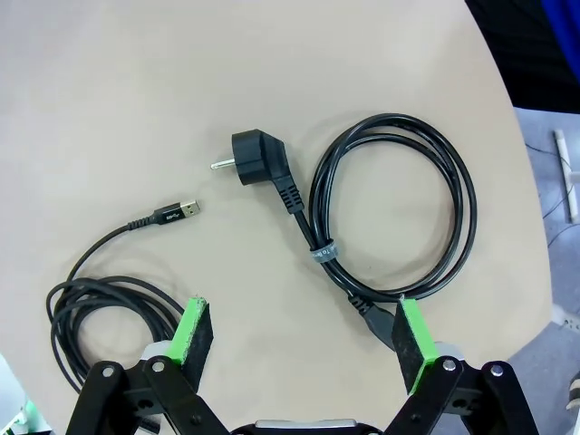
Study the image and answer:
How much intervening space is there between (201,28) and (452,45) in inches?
8.91

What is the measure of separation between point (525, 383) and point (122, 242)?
214.2cm

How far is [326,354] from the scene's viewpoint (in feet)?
0.875

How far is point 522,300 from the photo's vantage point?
0.949ft

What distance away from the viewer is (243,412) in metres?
0.265

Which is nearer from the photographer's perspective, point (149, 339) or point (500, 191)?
point (149, 339)

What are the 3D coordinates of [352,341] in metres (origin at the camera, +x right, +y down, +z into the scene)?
(0.052, 0.100, 0.268)

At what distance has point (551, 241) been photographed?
4.323ft

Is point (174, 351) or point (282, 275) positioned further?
point (282, 275)

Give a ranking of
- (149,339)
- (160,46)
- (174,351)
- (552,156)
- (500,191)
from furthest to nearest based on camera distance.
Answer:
(552,156), (500,191), (149,339), (160,46), (174,351)

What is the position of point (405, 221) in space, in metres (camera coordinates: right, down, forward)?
(0.095, -0.004, 0.261)

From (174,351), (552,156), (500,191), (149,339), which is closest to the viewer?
(174,351)

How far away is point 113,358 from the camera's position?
246 millimetres

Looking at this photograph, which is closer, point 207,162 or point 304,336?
point 207,162

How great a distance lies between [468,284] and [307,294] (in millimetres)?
157

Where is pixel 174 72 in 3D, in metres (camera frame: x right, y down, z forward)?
(-0.092, -0.120, 0.226)

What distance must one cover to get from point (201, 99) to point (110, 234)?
126 mm

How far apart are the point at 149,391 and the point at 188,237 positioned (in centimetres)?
16.7

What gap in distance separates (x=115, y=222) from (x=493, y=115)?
0.352 m

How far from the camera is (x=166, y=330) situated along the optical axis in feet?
0.770

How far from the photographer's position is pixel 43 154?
0.219 meters

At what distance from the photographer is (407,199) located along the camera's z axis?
0.850 feet

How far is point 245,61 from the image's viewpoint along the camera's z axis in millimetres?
232
